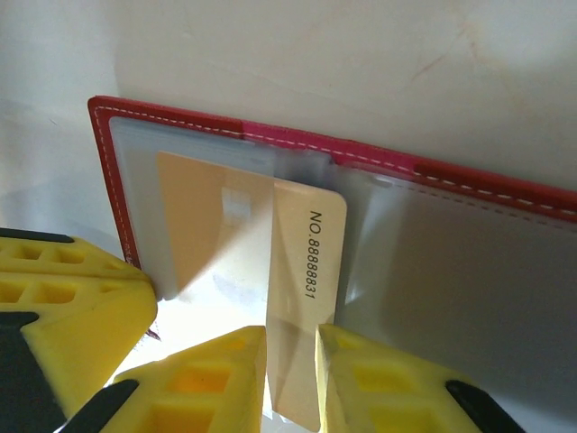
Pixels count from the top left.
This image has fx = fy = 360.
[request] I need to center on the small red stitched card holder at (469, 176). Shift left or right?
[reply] right
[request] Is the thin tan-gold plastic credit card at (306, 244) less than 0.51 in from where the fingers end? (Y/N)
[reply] N
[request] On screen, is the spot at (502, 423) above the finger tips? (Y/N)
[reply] N
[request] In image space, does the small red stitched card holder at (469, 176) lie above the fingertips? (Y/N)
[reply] Y
